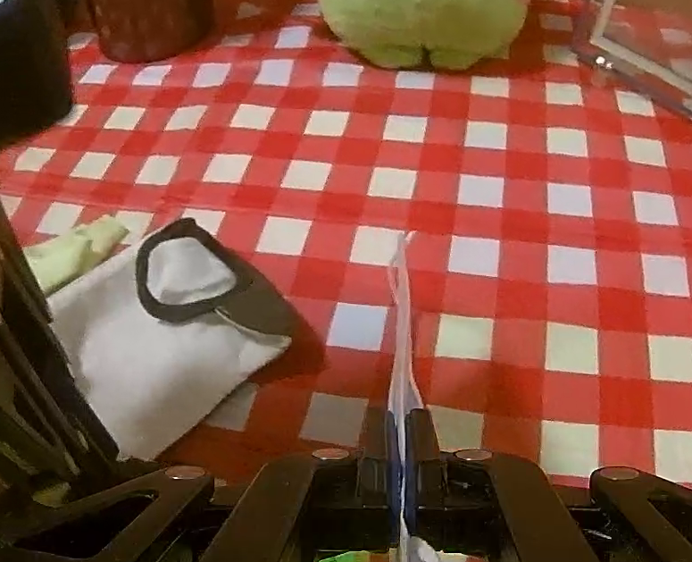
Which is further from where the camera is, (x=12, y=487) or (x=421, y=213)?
(x=421, y=213)

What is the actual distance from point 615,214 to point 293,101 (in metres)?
0.244

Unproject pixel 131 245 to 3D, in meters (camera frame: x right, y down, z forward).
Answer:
(-0.123, -0.020, 0.370)

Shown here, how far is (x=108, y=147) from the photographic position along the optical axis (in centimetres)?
47.3

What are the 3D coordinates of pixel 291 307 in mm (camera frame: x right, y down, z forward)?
(-27, 13, 332)

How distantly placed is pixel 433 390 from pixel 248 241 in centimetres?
14.5

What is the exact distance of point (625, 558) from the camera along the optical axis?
0.258ft

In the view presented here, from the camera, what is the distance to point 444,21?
44.4cm

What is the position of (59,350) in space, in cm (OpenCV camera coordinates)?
(-11.9, 2.9, 25.8)

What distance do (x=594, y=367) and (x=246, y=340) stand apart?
0.572 ft

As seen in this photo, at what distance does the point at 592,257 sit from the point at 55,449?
295mm

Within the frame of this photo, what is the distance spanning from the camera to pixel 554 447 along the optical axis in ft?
0.959

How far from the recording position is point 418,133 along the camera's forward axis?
446 millimetres

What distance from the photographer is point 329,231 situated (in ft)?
1.291

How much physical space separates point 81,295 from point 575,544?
322mm

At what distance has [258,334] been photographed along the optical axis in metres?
0.330

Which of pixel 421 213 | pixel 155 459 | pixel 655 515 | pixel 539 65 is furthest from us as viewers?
pixel 539 65

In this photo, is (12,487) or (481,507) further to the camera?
(12,487)

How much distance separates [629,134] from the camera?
16.96 inches

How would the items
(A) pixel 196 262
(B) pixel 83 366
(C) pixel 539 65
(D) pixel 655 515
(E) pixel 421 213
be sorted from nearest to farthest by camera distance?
(D) pixel 655 515
(B) pixel 83 366
(A) pixel 196 262
(E) pixel 421 213
(C) pixel 539 65

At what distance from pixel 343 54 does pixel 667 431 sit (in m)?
0.374

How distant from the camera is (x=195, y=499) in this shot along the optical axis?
0.302 ft
